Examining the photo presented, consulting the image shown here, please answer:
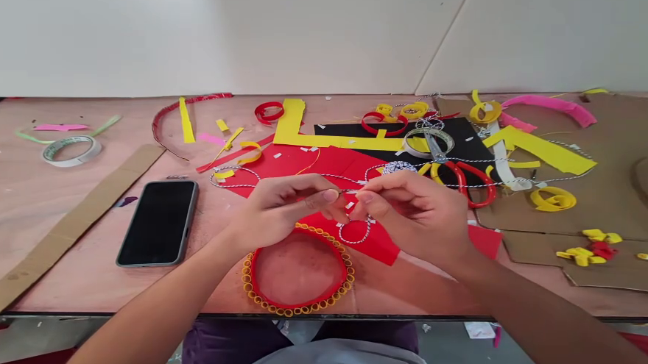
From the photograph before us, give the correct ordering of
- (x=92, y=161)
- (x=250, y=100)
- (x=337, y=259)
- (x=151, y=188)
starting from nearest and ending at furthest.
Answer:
1. (x=337, y=259)
2. (x=151, y=188)
3. (x=92, y=161)
4. (x=250, y=100)

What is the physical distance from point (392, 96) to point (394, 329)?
65.2 cm

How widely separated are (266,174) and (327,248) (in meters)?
0.187

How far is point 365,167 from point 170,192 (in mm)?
322

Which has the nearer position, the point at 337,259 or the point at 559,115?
the point at 337,259

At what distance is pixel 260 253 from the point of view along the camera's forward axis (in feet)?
0.980

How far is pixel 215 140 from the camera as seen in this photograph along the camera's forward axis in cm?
43.6

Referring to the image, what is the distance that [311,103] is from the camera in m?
0.539

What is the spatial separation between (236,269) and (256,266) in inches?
1.00

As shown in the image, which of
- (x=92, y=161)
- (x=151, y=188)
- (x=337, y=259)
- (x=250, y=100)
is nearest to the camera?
(x=337, y=259)

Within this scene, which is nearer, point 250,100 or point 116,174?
point 116,174

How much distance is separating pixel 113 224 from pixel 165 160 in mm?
163

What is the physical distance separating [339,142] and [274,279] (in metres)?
0.328

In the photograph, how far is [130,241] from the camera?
0.275m

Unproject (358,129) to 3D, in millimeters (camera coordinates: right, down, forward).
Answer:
(66, -138, 488)

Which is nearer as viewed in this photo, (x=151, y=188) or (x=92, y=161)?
(x=151, y=188)

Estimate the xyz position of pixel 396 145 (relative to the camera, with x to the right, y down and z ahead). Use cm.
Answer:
(13.2, -9.0, 46.2)

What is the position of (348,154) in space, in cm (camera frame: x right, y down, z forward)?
(4.1, -6.6, 43.5)

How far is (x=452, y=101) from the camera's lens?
595mm

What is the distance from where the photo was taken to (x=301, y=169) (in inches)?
15.82

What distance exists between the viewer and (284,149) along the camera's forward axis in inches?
16.96

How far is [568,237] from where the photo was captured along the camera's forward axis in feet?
1.205

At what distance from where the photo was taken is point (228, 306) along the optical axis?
250mm
